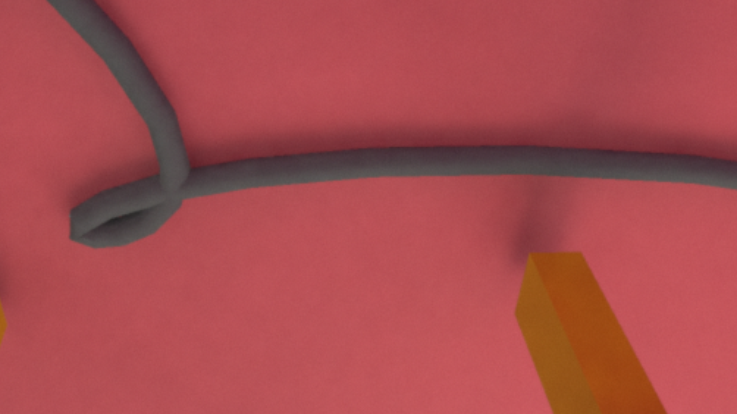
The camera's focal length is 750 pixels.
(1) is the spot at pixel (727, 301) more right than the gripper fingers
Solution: yes
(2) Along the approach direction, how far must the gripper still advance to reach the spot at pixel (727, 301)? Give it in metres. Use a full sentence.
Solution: Looking down the gripper's axis, the fingertips are behind the spot at pixel (727, 301) by 0.007 metres.
